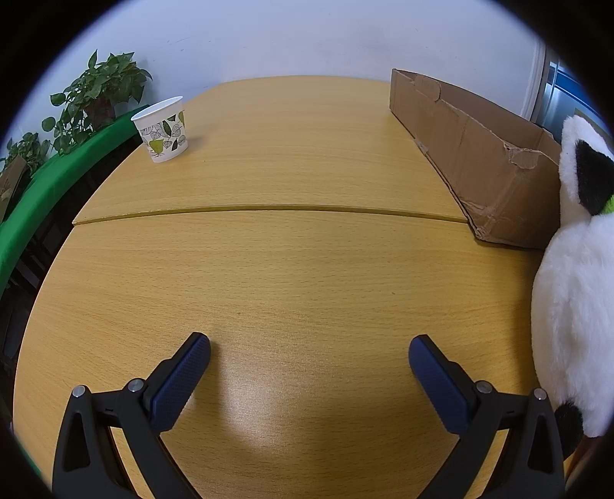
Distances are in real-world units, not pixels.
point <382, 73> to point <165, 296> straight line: 895mm.
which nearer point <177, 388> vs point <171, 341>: Point <177, 388>.
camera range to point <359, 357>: 107mm.
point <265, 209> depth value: 166mm.
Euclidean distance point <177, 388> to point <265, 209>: 131mm.
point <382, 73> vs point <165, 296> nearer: Point <165, 296>.
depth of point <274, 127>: 267mm.
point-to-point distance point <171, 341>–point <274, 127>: 274mm.
